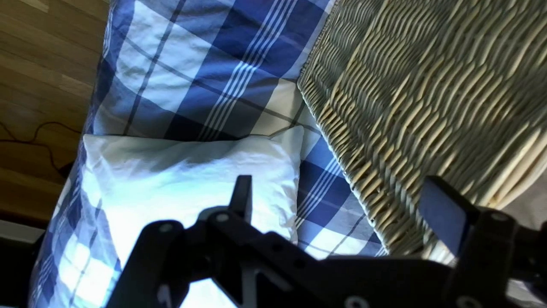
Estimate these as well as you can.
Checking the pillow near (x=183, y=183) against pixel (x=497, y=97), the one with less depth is pixel (x=497, y=97).
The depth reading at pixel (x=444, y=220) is 13.6 centimeters.
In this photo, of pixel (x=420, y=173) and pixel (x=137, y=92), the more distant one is pixel (x=137, y=92).
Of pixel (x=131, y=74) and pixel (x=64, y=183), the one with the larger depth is pixel (x=64, y=183).
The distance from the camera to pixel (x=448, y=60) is 28.7 centimeters.
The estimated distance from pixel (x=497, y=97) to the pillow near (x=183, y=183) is 52.9 centimeters.
